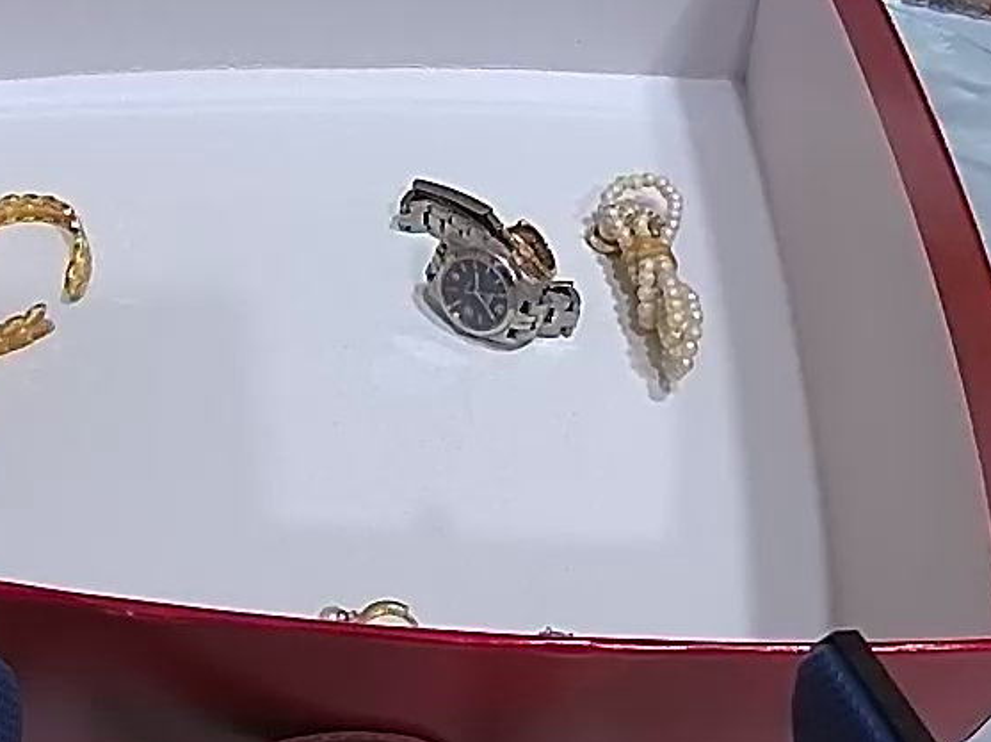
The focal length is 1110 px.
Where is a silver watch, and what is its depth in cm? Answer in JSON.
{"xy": [488, 283], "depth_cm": 28.4}
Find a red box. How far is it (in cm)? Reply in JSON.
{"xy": [230, 34], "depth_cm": 34.8}
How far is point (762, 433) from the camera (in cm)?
26.2
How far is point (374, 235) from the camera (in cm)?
30.9
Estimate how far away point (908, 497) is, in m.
0.199
